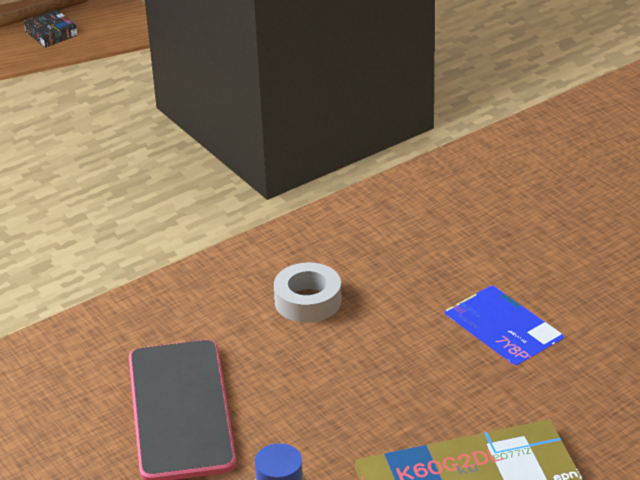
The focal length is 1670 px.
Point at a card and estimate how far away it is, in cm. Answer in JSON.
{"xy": [504, 325], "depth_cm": 133.9}
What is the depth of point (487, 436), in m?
1.226
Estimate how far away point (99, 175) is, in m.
2.954
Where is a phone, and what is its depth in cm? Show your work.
Location: (181, 411)
Edge pixels: (135, 416), (227, 405)
Size in the image = √((227 − 135)² + (416 − 405)²) = 93 px
Physical size ≈ 7.0 cm
Distance = focal length × physical size ÷ size in the image = 1670 × 7.0 ÷ 93 = 125.7 cm
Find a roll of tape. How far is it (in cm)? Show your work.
Location: (309, 303)
Edge pixels: (274, 293), (340, 293)
Size in the image = 340 − 274 = 66 px
Physical size ≈ 5.3 cm
Distance = focal length × physical size ÷ size in the image = 1670 × 5.3 ÷ 66 = 134.1 cm
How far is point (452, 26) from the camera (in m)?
3.331
